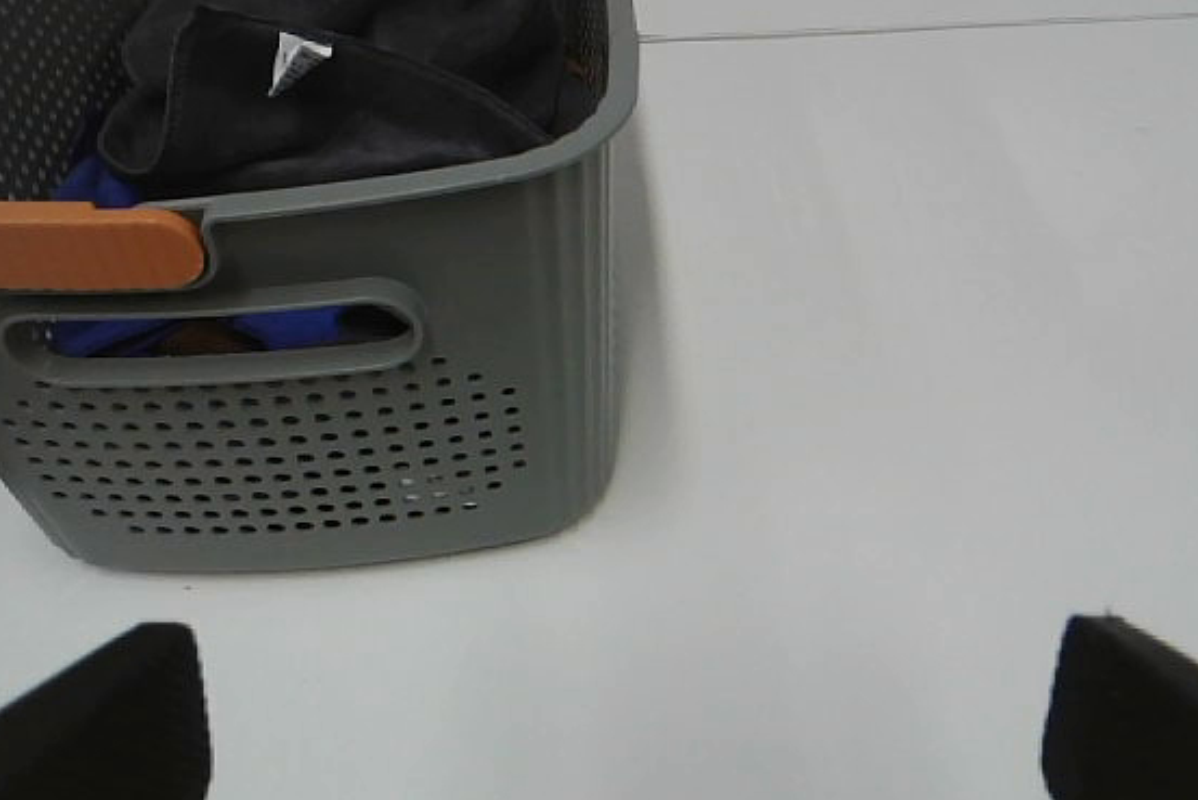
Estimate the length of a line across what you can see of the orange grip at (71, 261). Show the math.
True size ≈ 2.5 cm
Edges: (71, 294), (73, 203)
Size in pixels = √((73 − 71)² + (294 − 203)²) = 91 px
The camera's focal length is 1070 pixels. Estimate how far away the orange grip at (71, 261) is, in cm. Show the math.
Distance from the camera = focal length × true size ÷ size in pixels = 1070 × 2.5 ÷ 91 = 29.4 cm
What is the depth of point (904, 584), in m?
0.42
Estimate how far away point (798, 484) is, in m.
0.45
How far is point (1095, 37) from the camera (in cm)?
69.4
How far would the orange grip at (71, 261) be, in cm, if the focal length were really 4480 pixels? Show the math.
Distance from the camera = focal length × true size ÷ size in pixels = 4480 × 2.5 ÷ 91 = 123.1 cm
